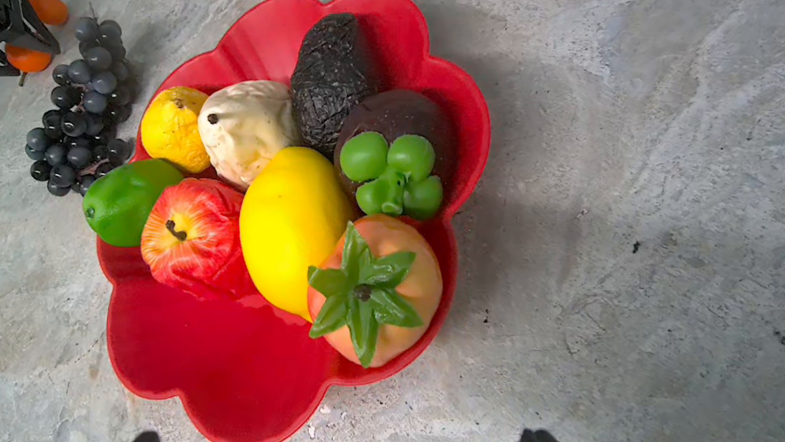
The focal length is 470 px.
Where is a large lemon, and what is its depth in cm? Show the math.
Pixel: (298, 209)
Edges: (263, 295), (319, 154)
Size in the image = √((319 - 263)² + (295 - 154)²) = 152 px
Real size ≈ 7.6 cm
Distance from the camera = focal length · real size / size in the image = 470 · 7.6 / 152 = 23.5 cm
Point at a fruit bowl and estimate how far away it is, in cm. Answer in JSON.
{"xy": [228, 355], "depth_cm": 27.5}
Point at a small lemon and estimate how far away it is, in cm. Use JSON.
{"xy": [172, 139], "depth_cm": 30.4}
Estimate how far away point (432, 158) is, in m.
0.222
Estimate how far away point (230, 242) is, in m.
0.262
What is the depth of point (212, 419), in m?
0.231
